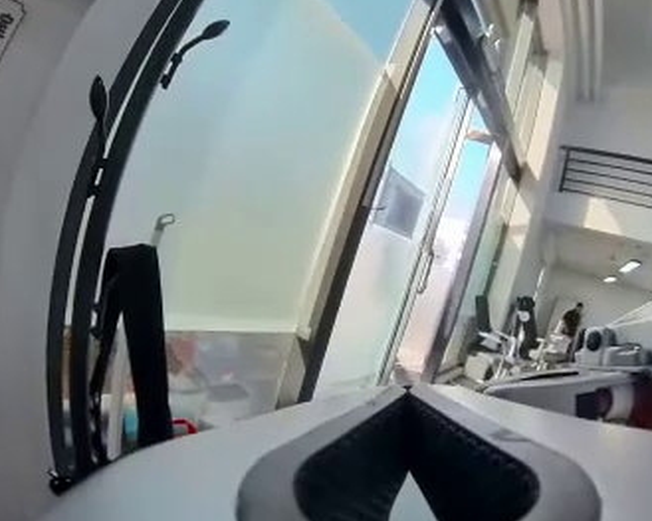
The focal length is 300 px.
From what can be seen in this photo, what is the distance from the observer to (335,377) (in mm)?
1590

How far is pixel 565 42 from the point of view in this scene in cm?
250.9

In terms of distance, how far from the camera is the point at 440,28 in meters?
1.331

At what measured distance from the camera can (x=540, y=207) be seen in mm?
3008

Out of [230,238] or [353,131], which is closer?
[230,238]

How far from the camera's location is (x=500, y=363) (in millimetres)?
2859

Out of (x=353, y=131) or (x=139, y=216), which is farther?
(x=353, y=131)

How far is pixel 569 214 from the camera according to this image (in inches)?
132.14

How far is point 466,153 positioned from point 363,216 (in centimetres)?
124.6

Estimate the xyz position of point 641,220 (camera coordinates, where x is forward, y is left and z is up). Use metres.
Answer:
(2.651, -4.261, 0.514)

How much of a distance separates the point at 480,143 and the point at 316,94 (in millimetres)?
1669

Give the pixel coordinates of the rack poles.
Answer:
(90, 254)

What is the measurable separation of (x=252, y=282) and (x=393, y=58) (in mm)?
1185

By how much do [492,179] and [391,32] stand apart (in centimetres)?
168.3

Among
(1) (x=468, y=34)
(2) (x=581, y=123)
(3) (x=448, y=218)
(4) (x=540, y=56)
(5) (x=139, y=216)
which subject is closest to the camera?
(5) (x=139, y=216)

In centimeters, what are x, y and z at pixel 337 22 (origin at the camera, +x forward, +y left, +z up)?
(100.7, 0.0, 94.2)

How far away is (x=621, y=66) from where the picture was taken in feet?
8.397

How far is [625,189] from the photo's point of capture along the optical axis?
2832 mm
